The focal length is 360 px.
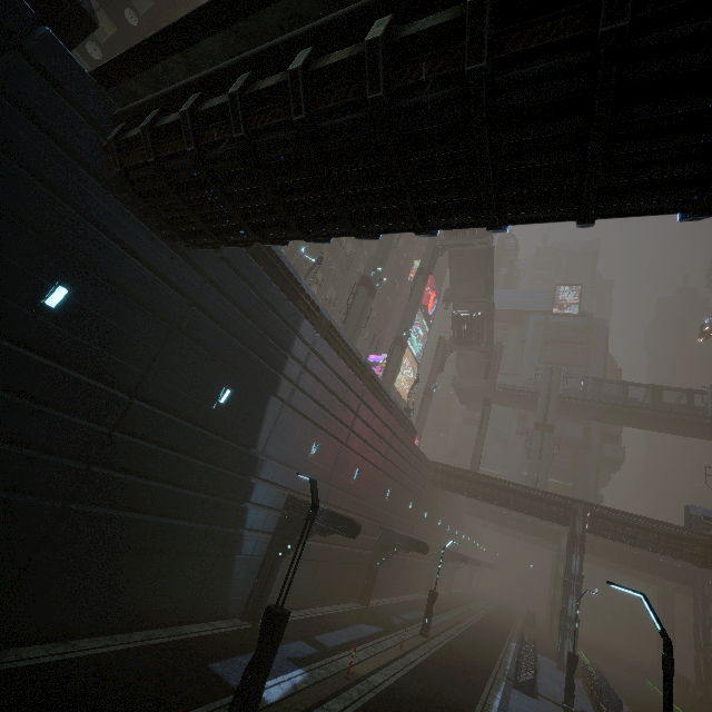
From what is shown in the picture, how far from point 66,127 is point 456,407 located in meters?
76.1

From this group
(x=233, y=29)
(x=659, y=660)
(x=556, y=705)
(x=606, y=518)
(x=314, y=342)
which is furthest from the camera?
(x=659, y=660)

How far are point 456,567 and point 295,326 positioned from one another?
1854 inches

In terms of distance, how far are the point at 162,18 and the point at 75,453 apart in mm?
24489

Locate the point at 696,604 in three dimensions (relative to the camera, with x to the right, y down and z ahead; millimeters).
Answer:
(38253, 27894, 39938)

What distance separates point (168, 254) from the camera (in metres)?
10.1

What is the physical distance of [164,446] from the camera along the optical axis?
35.7 feet

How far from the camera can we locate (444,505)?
41.8 metres

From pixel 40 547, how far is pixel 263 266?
10.7 meters

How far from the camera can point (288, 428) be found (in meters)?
15.9

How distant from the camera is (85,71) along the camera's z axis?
8.03 metres

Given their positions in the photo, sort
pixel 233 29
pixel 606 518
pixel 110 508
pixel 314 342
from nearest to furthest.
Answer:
pixel 233 29 < pixel 110 508 < pixel 314 342 < pixel 606 518

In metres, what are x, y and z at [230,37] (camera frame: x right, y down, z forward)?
(-2.32, -5.91, 6.61)

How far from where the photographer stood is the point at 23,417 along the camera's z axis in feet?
25.5

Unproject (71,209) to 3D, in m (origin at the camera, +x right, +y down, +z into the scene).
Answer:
(-6.50, -3.35, 8.14)

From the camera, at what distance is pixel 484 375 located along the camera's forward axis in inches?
1784

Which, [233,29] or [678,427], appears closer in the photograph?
[233,29]

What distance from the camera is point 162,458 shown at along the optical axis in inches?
420

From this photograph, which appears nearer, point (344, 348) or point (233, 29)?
point (233, 29)

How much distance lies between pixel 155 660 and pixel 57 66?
14.6 metres

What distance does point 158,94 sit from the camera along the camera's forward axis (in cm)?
761

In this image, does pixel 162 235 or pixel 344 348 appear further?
pixel 344 348

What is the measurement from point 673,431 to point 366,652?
46917mm
